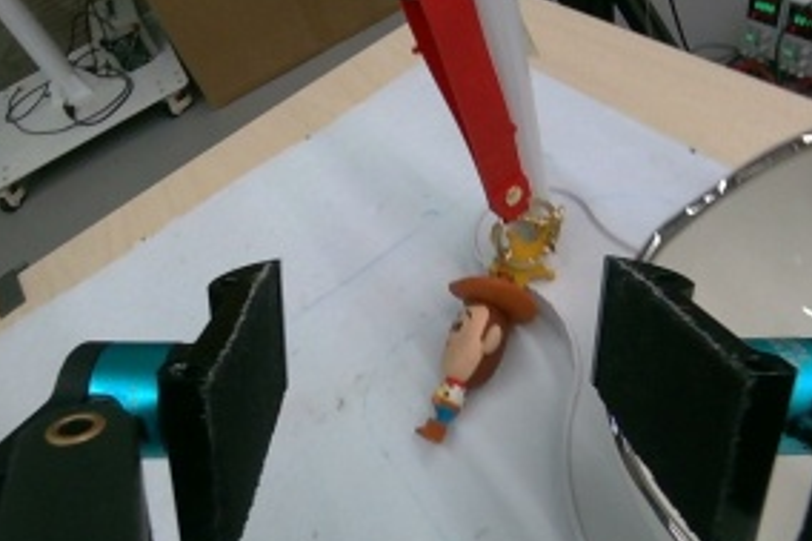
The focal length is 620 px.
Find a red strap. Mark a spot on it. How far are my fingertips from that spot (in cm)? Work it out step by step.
Where the fingertips would meet: at (426, 318), depth: about 11.2 cm
Red strap: at (441, 15), depth: about 19.1 cm
Ahead = object depth - fingertip depth = 19.1 - 11.2 = 7.9 cm
Right of the fingertips: about 1.1 cm
Down from the fingertips: about -8.9 cm
Distance = sqrt(ahead^2 + right^2 + down^2) = sqrt(7.9^2 + 1.1^2 + (-8.9)^2) = 12.0 cm
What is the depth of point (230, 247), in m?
0.369
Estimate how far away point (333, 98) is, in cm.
46.5
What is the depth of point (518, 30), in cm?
20.2
